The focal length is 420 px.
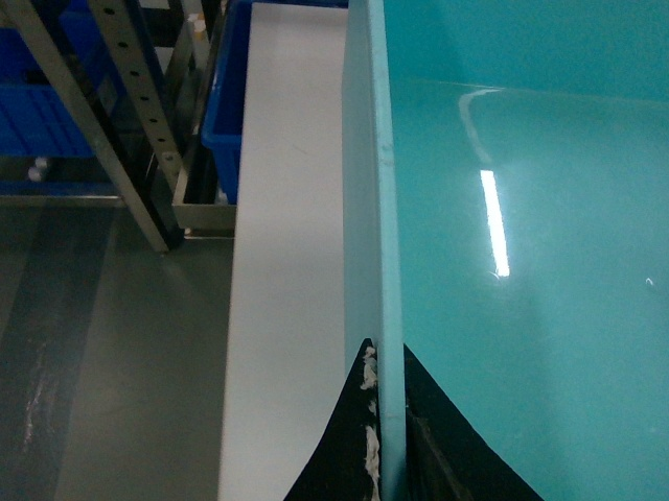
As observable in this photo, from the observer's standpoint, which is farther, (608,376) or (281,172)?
(281,172)

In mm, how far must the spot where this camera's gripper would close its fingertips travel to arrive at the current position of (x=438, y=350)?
81

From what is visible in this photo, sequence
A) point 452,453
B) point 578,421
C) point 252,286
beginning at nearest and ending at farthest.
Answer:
point 452,453 → point 578,421 → point 252,286

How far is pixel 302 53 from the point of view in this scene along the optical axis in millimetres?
447

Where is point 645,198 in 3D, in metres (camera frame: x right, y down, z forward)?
(0.156, -0.031, 0.215)

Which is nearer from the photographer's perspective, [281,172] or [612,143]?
[612,143]

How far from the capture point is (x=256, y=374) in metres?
0.302

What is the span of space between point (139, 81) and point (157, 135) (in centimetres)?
14.6

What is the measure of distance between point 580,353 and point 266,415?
19.9cm

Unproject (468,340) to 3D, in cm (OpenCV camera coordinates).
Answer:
(5.3, 3.4, 17.7)

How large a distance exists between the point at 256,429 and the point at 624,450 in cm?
21.0

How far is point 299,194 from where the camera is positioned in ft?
1.178

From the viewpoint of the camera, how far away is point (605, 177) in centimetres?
21.6

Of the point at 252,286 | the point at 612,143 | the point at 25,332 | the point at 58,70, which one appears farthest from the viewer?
the point at 25,332

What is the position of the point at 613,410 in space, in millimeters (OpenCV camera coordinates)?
(114, 64, 176)

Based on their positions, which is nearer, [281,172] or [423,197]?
[423,197]

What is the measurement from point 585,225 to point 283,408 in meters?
0.216

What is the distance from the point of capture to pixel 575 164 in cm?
21.6

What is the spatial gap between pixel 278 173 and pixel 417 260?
0.710 ft

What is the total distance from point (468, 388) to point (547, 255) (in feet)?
0.245

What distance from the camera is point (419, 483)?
2.86 inches

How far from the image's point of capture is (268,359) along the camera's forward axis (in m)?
0.303

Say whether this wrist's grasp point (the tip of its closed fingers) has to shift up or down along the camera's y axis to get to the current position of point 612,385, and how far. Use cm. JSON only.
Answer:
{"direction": "down", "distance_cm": 3.2}

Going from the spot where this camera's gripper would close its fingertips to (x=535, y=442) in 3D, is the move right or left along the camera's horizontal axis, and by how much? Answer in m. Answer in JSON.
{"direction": "right", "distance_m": 0.069}

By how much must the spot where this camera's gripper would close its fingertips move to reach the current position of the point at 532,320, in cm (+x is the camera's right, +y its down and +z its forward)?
(7.5, 0.4, 8.4)

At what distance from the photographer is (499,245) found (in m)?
0.194

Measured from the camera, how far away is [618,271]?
0.200 meters
